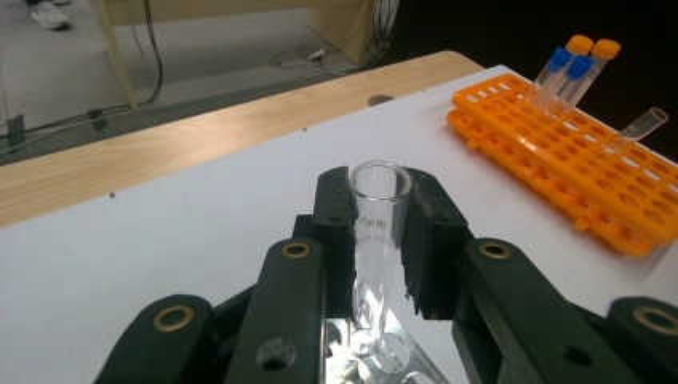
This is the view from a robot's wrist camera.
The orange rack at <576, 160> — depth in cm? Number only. 34.2
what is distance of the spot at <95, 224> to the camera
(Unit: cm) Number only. 27.6
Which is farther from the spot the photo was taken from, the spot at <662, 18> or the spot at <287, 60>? spot at <287, 60>
